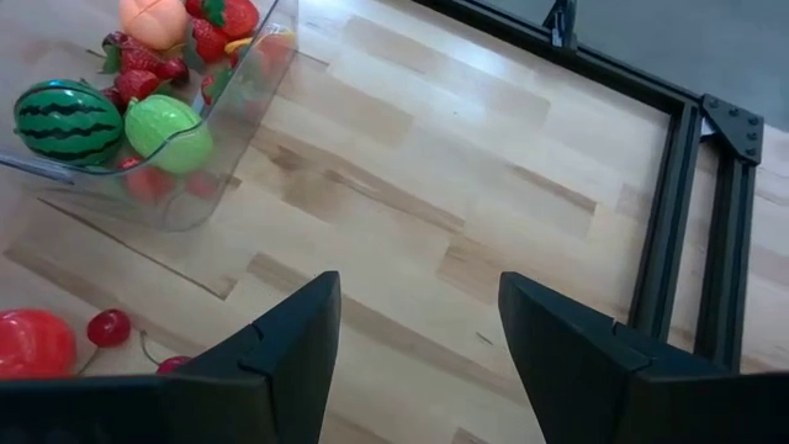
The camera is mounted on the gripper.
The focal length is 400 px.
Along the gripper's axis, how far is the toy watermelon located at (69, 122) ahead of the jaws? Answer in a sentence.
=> Ignoring sideways offset, the toy watermelon located at (69, 122) is ahead of the fingertips along the approach axis by 7.0 in.
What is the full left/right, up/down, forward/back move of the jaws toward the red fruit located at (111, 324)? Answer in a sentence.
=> Expressed in the hand's own frame, the displacement to the red fruit located at (111, 324) is 7.5 in left, 3.8 in down and 4.7 in forward.
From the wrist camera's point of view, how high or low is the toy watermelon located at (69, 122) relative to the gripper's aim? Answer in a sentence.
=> The up/down move of the end effector in its own frame that lines it up with the toy watermelon located at (69, 122) is 0.9 in up.
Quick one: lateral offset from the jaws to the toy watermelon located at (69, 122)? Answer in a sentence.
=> The lateral move that lines the hand up with the toy watermelon located at (69, 122) is 9.0 in left.
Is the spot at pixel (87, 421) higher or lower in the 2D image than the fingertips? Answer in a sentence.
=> The spot at pixel (87, 421) is lower in the 2D image.
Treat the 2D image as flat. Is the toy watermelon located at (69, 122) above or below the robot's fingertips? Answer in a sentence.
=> In the 2D image, the toy watermelon located at (69, 122) is above the robot's fingertips.
